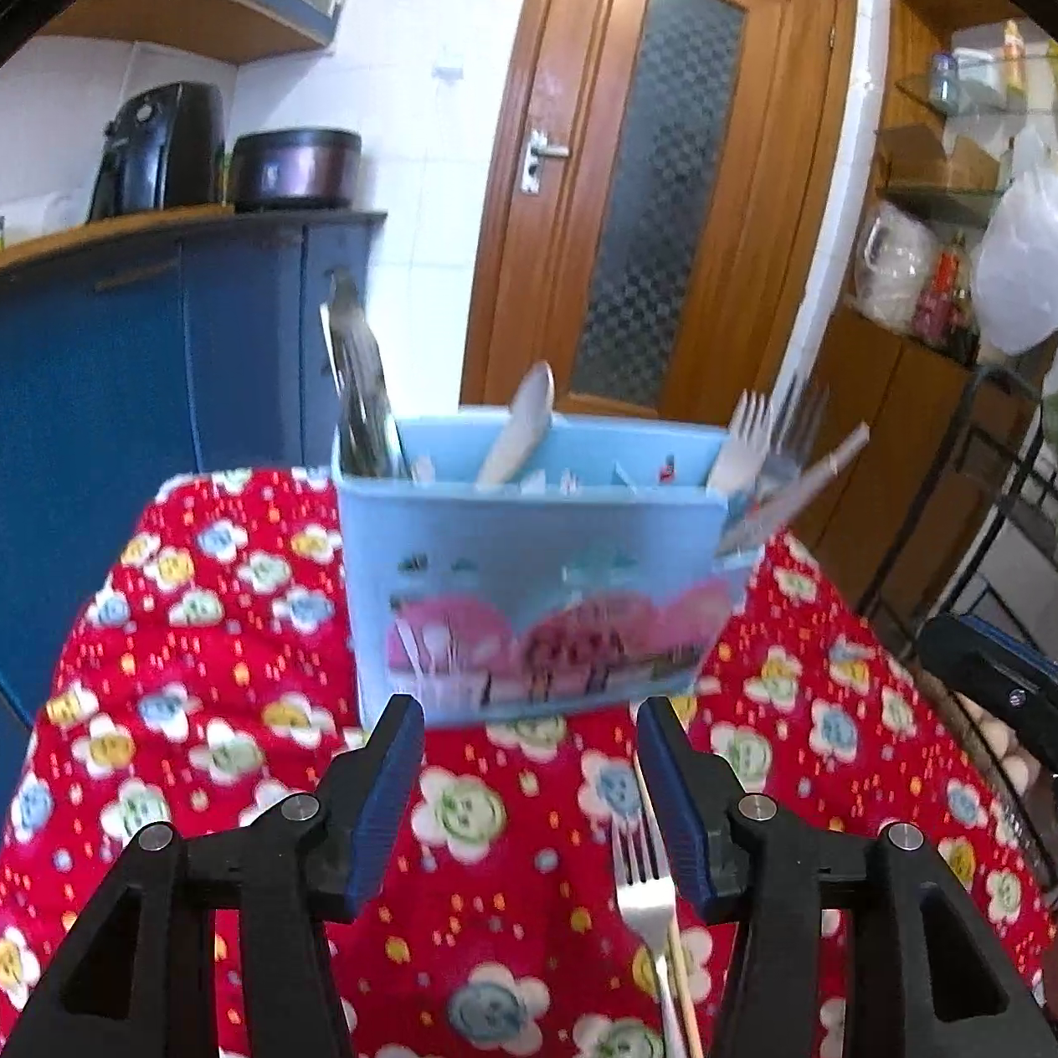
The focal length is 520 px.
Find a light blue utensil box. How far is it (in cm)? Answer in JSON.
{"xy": [491, 602], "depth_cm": 19.3}
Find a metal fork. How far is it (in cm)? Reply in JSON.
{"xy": [644, 890], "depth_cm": 18.8}
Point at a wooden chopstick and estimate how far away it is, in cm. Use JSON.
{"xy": [672, 935], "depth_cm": 17.1}
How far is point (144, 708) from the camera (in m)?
0.21
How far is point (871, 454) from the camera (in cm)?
89.1
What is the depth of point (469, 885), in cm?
18.2
